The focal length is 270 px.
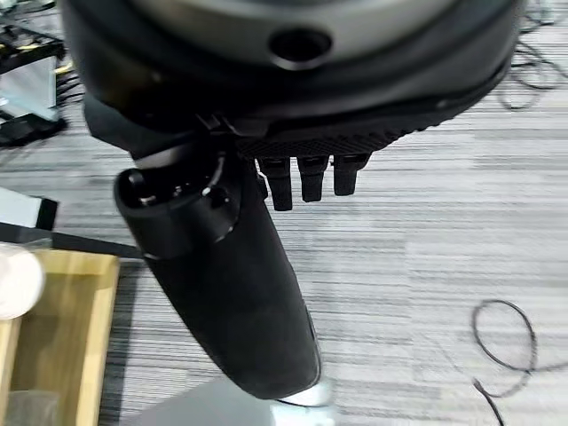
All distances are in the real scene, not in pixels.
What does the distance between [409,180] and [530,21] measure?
0.504 meters

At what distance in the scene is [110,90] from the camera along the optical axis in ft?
0.163

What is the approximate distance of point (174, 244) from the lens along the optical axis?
0.197 feet

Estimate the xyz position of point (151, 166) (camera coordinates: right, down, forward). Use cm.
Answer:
(-3.2, -1.3, 6.5)

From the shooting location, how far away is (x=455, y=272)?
52.8cm

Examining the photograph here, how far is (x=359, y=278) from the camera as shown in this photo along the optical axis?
0.547 m

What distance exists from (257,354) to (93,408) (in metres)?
0.557

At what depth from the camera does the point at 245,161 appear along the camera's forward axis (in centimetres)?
7.5

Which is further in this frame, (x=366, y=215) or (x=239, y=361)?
(x=366, y=215)

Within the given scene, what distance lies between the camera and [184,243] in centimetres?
6.1

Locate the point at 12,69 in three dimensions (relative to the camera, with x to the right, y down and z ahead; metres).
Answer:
(-0.754, -0.415, 0.735)

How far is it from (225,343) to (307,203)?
52.7cm

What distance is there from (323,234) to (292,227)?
69mm

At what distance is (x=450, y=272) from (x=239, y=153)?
582 millimetres

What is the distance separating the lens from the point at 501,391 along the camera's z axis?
47.6 centimetres

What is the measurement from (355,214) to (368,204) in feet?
0.118

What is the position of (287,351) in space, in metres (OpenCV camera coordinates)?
(0.001, 0.045, 0.091)

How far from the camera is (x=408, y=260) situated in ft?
1.783

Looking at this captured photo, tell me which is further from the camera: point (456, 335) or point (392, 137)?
point (456, 335)

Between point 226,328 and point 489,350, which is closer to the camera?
point 226,328

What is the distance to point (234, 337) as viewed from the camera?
0.079 metres

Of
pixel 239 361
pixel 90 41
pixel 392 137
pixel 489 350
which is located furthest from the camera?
pixel 489 350

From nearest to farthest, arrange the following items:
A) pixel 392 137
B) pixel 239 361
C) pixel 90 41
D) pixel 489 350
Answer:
pixel 90 41 → pixel 392 137 → pixel 239 361 → pixel 489 350
